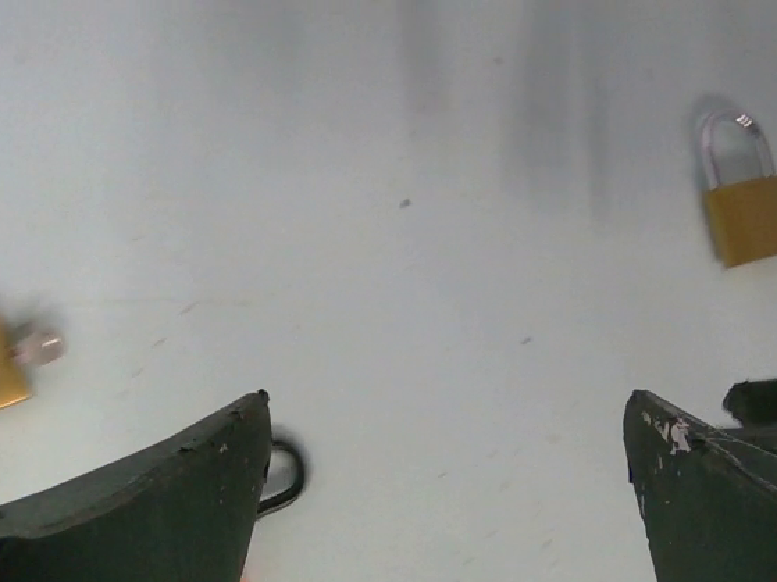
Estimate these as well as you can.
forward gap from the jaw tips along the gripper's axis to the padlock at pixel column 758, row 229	0.207 m
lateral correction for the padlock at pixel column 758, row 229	right
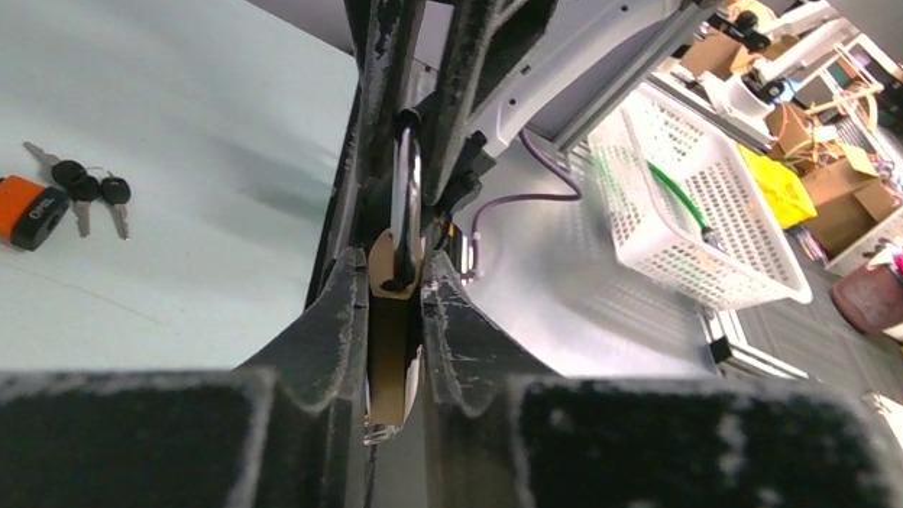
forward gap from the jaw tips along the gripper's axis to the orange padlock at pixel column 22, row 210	0.170 m
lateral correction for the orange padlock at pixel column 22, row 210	left
